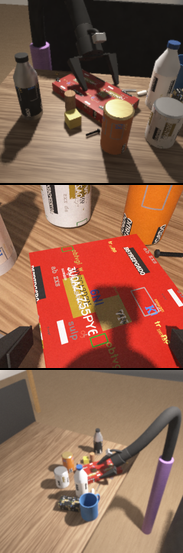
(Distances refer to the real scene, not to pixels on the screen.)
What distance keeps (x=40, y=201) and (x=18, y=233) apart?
0.319 feet

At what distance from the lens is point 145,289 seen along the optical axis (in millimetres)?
165

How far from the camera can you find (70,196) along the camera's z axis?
8.98 inches

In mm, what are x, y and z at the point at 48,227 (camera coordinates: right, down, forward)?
(-67, -76, 270)

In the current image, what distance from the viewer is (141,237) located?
0.239 m

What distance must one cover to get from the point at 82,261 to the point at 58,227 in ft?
0.375

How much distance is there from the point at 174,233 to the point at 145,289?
16.2cm

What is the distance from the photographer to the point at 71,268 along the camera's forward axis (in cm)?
17.9

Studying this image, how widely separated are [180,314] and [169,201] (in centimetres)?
13.1

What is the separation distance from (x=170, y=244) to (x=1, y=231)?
0.226m

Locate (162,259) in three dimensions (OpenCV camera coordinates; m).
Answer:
(0.100, -0.024, 0.236)

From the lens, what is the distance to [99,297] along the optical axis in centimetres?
15.7

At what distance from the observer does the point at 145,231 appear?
9.03 inches

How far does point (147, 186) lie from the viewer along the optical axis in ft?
0.619

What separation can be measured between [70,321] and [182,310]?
0.329 feet

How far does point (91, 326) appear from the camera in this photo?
0.460 ft

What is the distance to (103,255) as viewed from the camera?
0.631ft

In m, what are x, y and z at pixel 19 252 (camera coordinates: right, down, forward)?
(-0.097, -0.033, 0.234)
